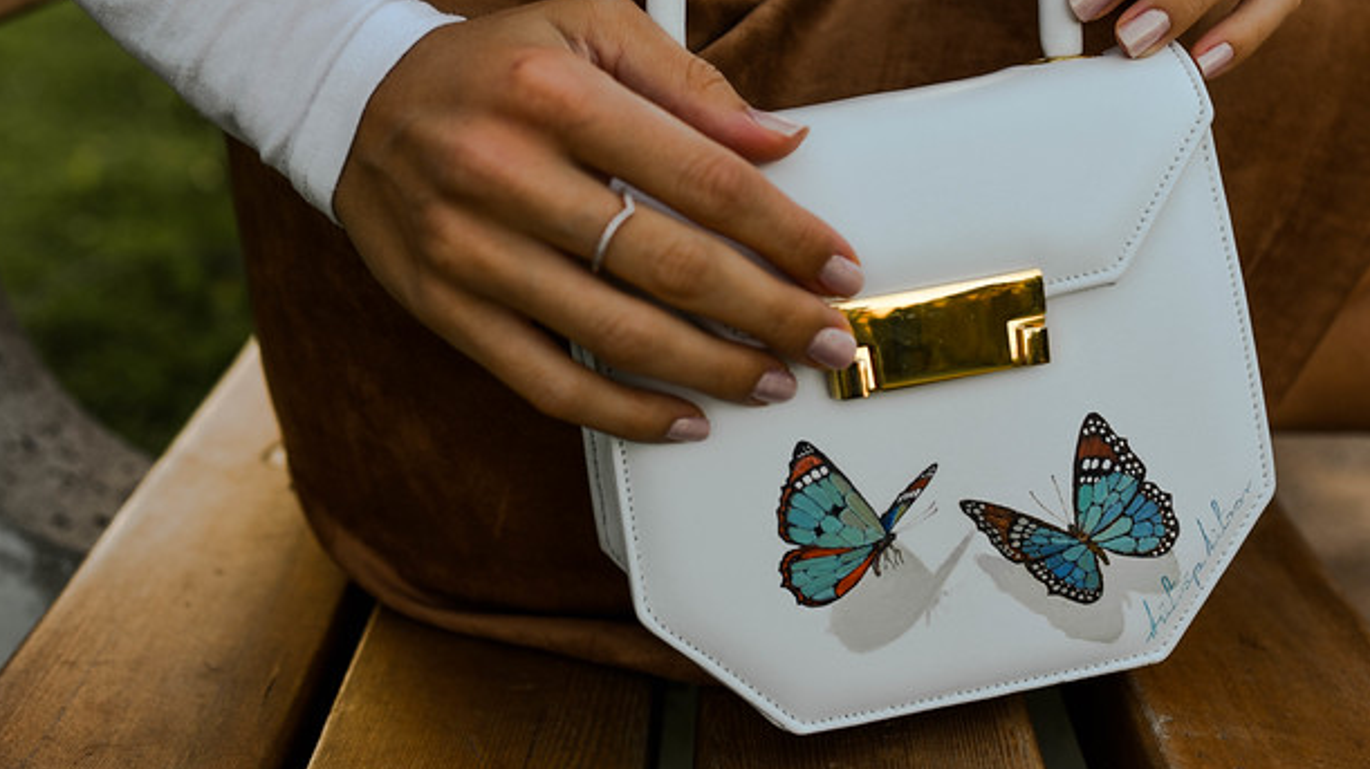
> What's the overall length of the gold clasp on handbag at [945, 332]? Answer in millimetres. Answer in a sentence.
The longest measurement of the gold clasp on handbag at [945, 332] is around 60 mm.
